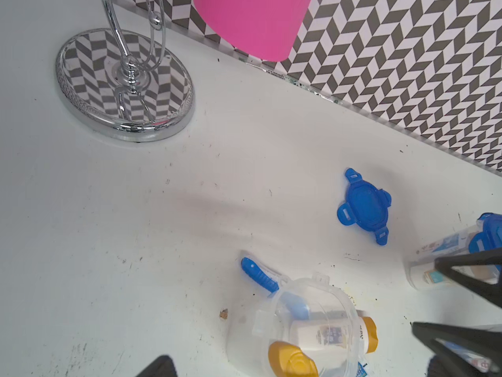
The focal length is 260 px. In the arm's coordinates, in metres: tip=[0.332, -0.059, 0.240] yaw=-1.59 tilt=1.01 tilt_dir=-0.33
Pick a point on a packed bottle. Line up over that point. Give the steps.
Packed bottle: at (292, 364)
Going straight down, the gripper lands at: (193, 358)
Offset right in the image ≈ 0.050 m
Offset up in the image ≈ -0.003 m
Image right, in the arm's axes = (cos(yaw), sin(yaw)) = (cos(-1.59), sin(-1.59)) = (-0.019, -1.000)
Image up, in the arm's axes = (-sin(yaw), cos(yaw)) = (1.000, -0.019)
Move = offset right × image right + offset up × image up = 0.050 × (-0.019, -1.000) + (-0.003) × (1.000, -0.019) = (-0.004, -0.050) m
Target = tip + move = (0.332, -0.059) + (-0.004, -0.050) = (0.328, -0.109) m
Length of the move = √((-0.004)² + (-0.050)²) = 0.050 m
Lined up to begin with (within 0.02 m)? 0.050 ≥ 0.02, so no
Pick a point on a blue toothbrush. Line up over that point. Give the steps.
Blue toothbrush: at (258, 274)
Going straight down, the gripper lands at: (193, 358)
Offset right in the image ≈ 0.062 m
Offset up in the image ≈ 0.085 m
Image right, in the arm's axes = (cos(yaw), sin(yaw)) = (cos(-1.59), sin(-1.59)) = (-0.019, -1.000)
Image up, in the arm's axes = (-sin(yaw), cos(yaw)) = (1.000, -0.019)
Move = offset right × image right + offset up × image up = 0.062 × (-0.019, -1.000) + 0.085 × (1.000, -0.019) = (0.084, -0.064) m
Target = tip + move = (0.332, -0.059) + (0.084, -0.064) = (0.416, -0.123) m
Length of the move = √(0.084² + (-0.064)²) = 0.106 m
Lined up to begin with (within 0.02 m)? 0.106 ≥ 0.02, so no
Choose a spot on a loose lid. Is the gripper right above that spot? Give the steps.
Loose lid: at (364, 206)
Going straight down, the gripper lands at: (193, 358)
Offset right in the image ≈ 0.242 m
Offset up in the image ≈ 0.212 m
Image right, in the arm's axes = (cos(yaw), sin(yaw)) = (cos(-1.59), sin(-1.59)) = (-0.019, -1.000)
Image up, in the arm's axes = (-sin(yaw), cos(yaw)) = (1.000, -0.019)
Move = offset right × image right + offset up × image up = 0.242 × (-0.019, -1.000) + 0.212 × (1.000, -0.019) = (0.207, -0.246) m
Target = tip + move = (0.332, -0.059) + (0.207, -0.246) = (0.539, -0.305) m
Length of the move = √(0.207² + (-0.246)²) = 0.322 m
Lined up (within 0.02 m)? 0.322 ≥ 0.02, so no
